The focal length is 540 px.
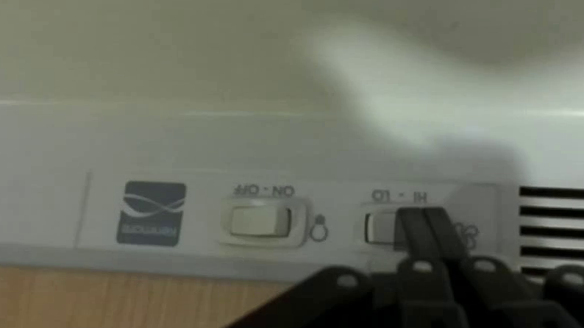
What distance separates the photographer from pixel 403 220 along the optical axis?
155mm

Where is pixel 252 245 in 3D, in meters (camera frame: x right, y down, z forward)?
(-0.013, 0.028, 0.182)

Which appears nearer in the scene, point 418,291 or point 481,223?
point 418,291

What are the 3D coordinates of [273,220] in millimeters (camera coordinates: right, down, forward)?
(-6, 19, 181)

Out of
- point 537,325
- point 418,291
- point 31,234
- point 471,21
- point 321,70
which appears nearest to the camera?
point 537,325

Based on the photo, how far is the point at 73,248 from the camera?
0.194 m

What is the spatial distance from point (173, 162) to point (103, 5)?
0.183ft

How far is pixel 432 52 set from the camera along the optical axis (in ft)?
0.546

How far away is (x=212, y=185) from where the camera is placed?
192 millimetres

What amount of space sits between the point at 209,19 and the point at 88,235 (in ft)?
0.285

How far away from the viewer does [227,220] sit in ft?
0.611

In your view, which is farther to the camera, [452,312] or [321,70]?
[321,70]

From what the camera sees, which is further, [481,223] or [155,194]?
[155,194]

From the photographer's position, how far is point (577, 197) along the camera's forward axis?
0.549 ft

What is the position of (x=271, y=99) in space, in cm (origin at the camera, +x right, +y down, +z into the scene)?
(-0.7, -2.2, 19.1)

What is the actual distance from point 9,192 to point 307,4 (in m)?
0.130

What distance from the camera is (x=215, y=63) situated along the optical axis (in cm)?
18.4

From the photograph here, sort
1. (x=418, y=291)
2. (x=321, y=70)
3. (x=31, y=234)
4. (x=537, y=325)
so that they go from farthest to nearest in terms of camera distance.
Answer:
(x=31, y=234) > (x=321, y=70) > (x=418, y=291) > (x=537, y=325)

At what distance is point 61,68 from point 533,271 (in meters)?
0.173

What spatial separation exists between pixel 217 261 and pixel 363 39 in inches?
3.42

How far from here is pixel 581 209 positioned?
16.6 cm

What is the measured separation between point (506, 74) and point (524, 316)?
0.309 feet

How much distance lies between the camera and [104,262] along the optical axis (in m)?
0.190
